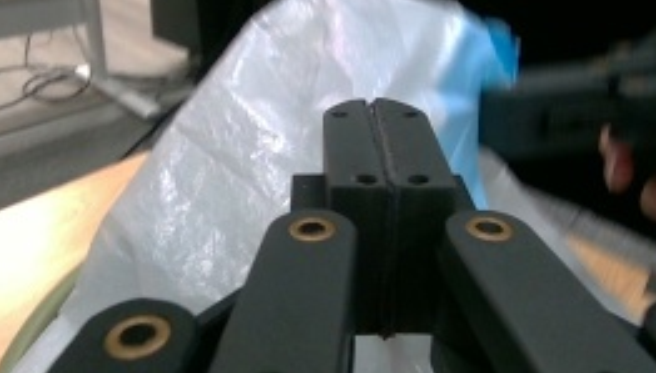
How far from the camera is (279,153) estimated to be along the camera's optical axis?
16.5cm

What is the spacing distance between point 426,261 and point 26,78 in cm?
236.5

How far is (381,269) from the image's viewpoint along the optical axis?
92 millimetres

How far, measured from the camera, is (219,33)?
1891 mm

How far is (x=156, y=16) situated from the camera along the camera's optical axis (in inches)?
86.21

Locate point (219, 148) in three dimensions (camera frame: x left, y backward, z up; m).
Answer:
(0.034, -0.169, 0.012)

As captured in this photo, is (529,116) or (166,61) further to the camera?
(166,61)

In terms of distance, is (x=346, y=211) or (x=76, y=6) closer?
(x=346, y=211)

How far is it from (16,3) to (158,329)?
2.047 m

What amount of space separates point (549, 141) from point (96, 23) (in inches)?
82.24

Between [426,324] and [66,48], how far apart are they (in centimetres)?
257.2

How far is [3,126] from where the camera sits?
1.805 m

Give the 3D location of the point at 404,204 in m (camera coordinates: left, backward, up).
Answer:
(-0.012, -0.088, -0.003)

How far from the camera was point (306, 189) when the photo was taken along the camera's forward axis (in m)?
0.100

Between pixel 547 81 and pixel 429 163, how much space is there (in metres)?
0.101

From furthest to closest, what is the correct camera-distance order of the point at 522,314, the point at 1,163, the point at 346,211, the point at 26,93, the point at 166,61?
the point at 166,61
the point at 26,93
the point at 1,163
the point at 346,211
the point at 522,314

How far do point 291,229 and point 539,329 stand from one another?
0.036 m

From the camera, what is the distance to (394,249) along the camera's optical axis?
0.091 m

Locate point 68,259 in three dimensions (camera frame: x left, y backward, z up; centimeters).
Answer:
(22.7, -48.3, -6.3)

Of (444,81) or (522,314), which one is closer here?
(522,314)

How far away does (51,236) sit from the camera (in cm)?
50.5

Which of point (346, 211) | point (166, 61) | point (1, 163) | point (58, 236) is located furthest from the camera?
point (166, 61)

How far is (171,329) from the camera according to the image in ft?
0.200
